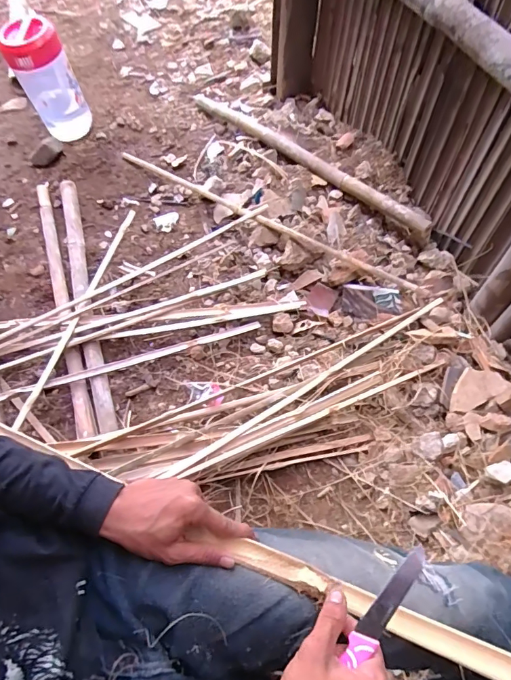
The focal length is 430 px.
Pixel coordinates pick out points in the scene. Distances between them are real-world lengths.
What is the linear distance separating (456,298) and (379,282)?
0.18 metres

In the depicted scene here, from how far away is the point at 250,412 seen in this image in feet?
2.76

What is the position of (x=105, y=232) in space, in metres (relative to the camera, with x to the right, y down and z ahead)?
(-0.402, -0.276, 1.185)

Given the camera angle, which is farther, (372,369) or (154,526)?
(372,369)

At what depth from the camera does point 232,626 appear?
388 mm

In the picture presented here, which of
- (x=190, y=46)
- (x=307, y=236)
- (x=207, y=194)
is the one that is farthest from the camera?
(x=190, y=46)

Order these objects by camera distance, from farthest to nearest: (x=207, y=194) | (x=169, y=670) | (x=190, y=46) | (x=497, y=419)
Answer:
(x=190, y=46)
(x=207, y=194)
(x=497, y=419)
(x=169, y=670)

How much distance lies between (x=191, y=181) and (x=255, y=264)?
391 millimetres

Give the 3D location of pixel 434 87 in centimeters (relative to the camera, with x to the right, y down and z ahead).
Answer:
(39.3, -54.4, 102.2)

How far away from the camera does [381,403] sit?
2.881 ft

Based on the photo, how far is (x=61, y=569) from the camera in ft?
1.28

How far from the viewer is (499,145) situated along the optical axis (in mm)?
899

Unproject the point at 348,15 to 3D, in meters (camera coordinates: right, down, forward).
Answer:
(0.234, -0.812, 1.203)

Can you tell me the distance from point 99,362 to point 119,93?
1.09 metres

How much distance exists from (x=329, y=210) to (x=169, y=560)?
93.2cm

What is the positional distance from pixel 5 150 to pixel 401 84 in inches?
44.87

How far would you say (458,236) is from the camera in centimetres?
103.5

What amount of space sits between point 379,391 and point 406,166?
0.62 meters

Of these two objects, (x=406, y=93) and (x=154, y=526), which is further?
(x=406, y=93)

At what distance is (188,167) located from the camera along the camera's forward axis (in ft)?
4.32

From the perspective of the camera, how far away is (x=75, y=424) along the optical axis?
863 mm

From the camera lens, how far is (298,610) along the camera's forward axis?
395 mm

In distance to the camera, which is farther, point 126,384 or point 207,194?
point 207,194
